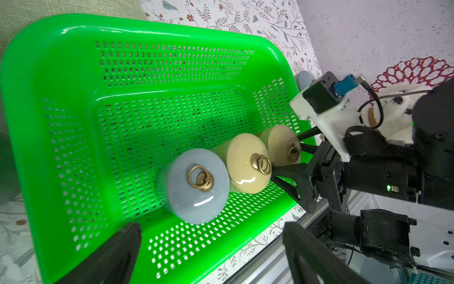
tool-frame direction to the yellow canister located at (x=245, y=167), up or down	down
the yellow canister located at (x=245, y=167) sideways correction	1.4in to the right
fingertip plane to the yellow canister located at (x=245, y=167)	4.2in
